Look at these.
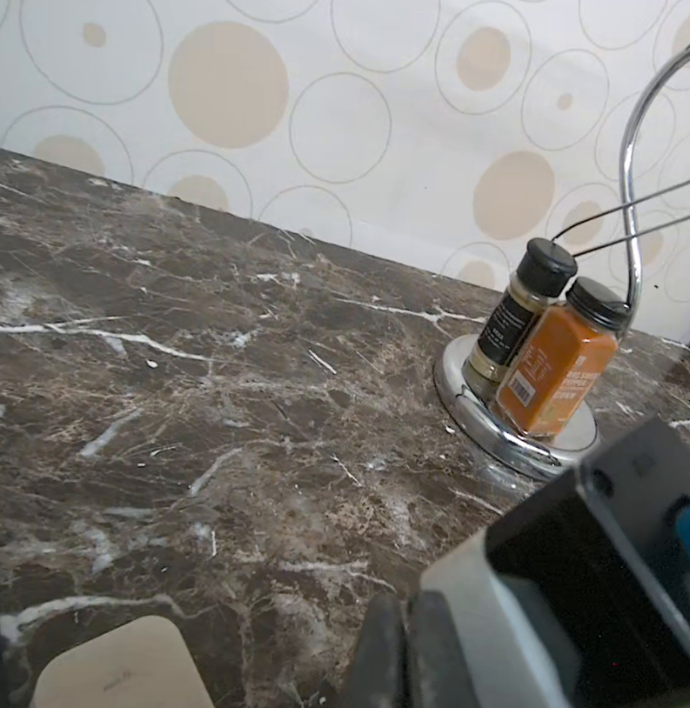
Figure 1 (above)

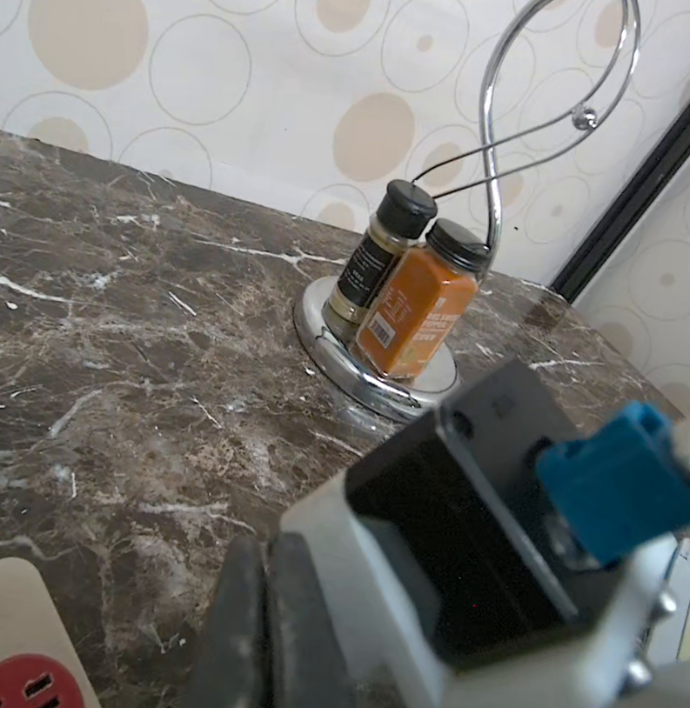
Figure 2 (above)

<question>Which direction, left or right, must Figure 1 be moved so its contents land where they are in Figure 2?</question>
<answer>left</answer>
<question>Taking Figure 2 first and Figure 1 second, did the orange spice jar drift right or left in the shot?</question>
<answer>right</answer>
